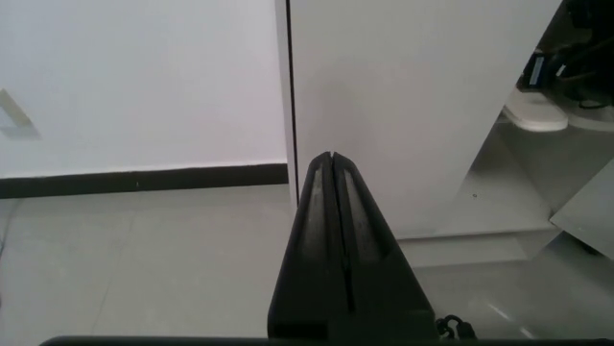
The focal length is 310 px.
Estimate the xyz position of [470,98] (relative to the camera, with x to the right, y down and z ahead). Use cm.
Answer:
(15.6, -7.2, 28.8)

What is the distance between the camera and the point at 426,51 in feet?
0.826

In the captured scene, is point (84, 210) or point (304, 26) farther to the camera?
point (84, 210)

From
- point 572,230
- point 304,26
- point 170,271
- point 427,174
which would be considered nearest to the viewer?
point 304,26

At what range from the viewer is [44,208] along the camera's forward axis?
64.7cm

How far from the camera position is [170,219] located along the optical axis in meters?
0.627

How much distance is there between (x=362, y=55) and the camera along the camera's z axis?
0.820ft

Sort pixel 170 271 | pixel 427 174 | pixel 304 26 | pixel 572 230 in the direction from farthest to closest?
pixel 170 271 > pixel 572 230 > pixel 427 174 > pixel 304 26

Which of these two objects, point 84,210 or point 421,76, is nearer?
point 421,76

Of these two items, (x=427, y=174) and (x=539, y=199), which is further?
(x=539, y=199)

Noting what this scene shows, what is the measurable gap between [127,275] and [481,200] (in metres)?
0.630

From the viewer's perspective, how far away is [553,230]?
50.3 cm

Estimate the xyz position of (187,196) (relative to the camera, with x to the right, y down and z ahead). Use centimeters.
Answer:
(-24.4, 4.3, 66.0)

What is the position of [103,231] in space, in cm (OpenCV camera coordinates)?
(-39.5, 10.9, 61.4)

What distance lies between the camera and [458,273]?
571mm

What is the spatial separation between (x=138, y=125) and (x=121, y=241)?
0.228m

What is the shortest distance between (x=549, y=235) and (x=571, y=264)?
5.27 inches

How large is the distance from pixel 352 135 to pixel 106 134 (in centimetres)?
48.0

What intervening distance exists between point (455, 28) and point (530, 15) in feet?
0.188

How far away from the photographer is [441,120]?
0.305 metres

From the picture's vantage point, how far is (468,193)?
0.520 m

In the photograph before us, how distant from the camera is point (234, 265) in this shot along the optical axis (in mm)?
572

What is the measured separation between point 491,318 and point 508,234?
0.504 feet
